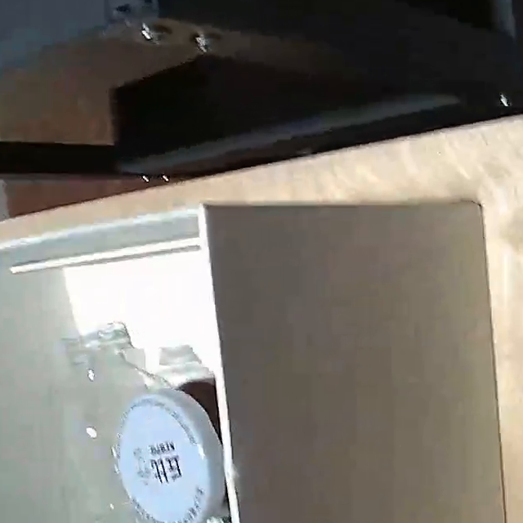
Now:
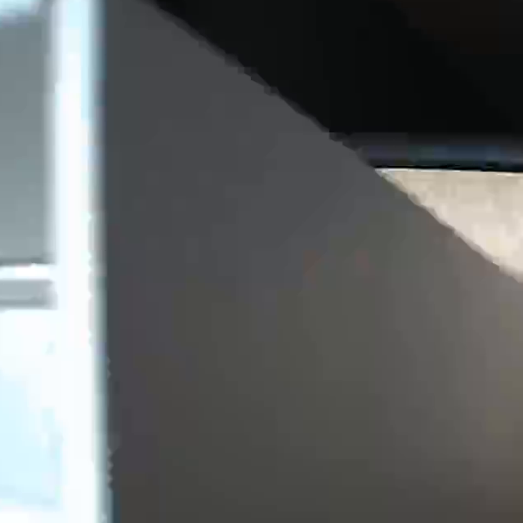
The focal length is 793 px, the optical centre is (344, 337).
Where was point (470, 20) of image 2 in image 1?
[350, 69]
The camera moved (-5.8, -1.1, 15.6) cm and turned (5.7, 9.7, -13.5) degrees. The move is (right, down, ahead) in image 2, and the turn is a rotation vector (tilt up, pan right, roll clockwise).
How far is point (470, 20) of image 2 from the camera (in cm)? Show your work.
Match in image 1: (350, 69)
Lens distortion: small
With the camera's turn undone = (350, 69) rotated by (-5.7, -9.7, 13.5) degrees = (270, 145)
Shift in x = 270 - 470 = -200 px
Pixels from centre = 270 - 344 = -74 px
Depth = (focal length × move right - pixels from centre × move ahead) / shift = (793 × (-5.8) - (-74) × 15.6) / (-200) = (-4599.4 - (-1154.4)) / (-200) = -3445 / (-200) = 17.2 cm
